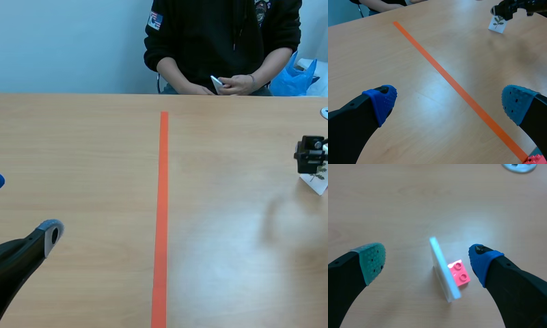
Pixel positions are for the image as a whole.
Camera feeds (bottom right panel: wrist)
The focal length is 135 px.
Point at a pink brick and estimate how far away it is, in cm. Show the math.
Pixel: (460, 273)
Endpoints: (454, 262), (464, 283)
Span in the image = sqrt((464 - 454)^2 + (283 - 262)^2) = 23 px
Real span ≈ 3.5 cm
Distance from the camera = focal length * real span / span in the image = 135 * 3.5 / 23 = 20.5 cm
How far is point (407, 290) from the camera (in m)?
0.199
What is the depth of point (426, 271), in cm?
21.2
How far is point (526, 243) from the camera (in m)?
0.233
